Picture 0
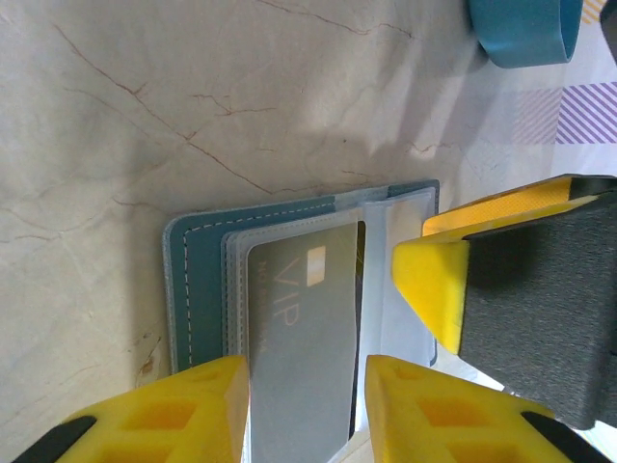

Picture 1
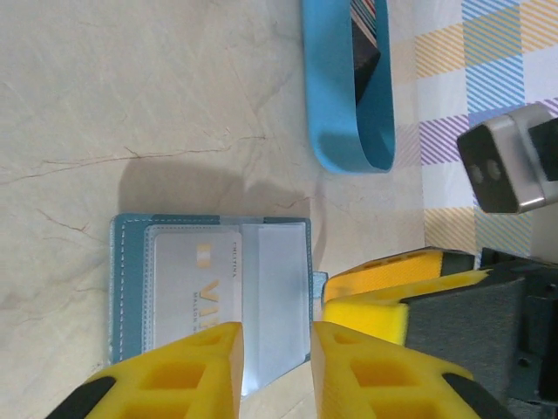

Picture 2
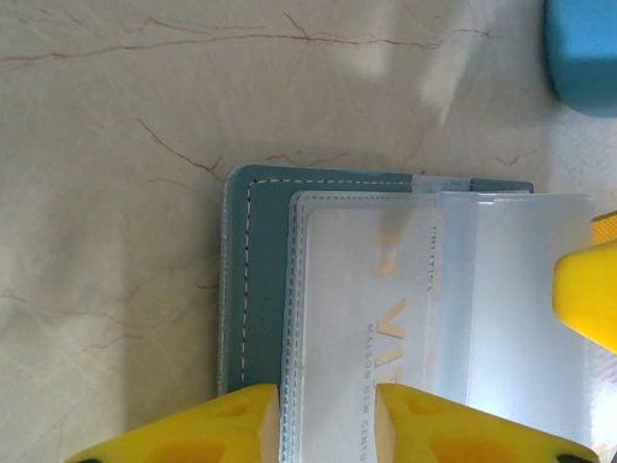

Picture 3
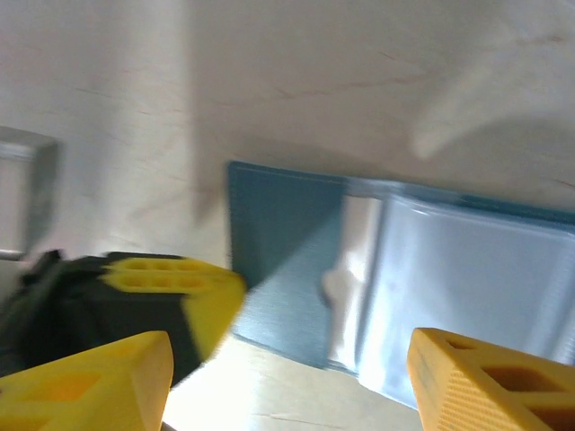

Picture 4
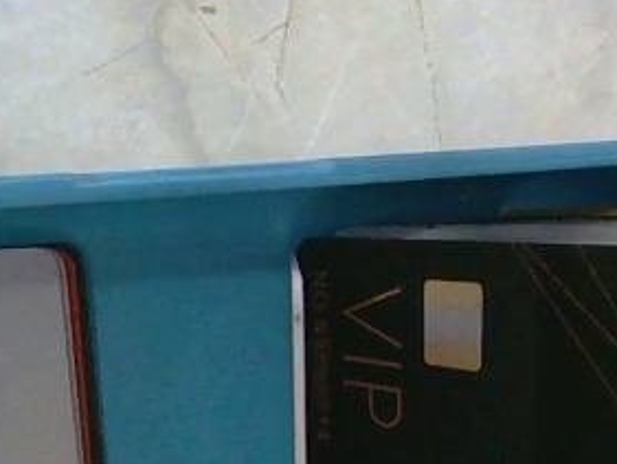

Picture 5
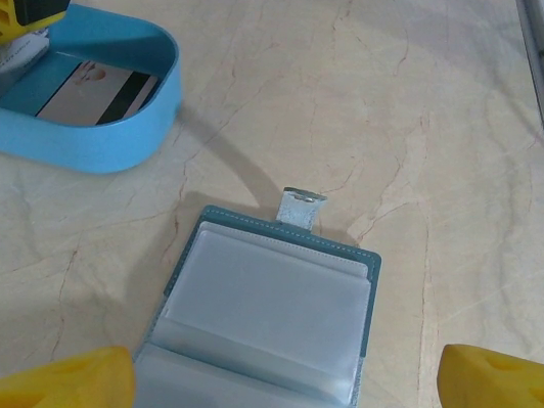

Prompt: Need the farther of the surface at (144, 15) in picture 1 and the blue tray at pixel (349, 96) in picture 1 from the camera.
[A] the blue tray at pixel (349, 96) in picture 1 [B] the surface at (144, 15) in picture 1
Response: A

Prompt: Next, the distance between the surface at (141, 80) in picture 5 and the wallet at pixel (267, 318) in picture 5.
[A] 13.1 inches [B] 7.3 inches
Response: B

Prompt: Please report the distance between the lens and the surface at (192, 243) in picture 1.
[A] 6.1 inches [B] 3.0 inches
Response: A

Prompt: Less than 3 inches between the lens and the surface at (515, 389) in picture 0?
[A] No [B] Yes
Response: A

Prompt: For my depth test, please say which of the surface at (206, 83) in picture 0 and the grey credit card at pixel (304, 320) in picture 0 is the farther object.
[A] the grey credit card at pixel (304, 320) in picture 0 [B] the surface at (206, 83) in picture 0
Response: A

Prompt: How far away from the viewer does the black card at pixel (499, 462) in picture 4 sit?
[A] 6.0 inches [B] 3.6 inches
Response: B

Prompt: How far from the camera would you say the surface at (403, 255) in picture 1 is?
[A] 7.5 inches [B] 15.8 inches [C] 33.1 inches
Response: A

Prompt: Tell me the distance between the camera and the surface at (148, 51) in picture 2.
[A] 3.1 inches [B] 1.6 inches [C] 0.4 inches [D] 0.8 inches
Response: A

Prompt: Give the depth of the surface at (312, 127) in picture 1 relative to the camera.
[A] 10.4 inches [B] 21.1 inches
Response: A

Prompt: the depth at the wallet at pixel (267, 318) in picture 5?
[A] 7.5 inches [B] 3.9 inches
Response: A

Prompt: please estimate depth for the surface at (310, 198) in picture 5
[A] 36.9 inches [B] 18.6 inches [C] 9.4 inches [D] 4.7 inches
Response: C

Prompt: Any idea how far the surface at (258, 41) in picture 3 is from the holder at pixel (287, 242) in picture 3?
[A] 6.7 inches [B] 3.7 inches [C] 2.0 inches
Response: B

